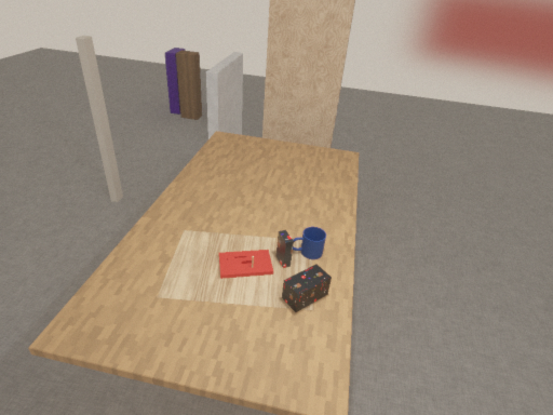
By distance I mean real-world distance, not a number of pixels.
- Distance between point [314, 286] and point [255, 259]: 236mm
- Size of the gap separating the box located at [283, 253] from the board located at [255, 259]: 22mm
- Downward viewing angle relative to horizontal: 35 deg
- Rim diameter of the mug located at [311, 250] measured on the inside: 72mm
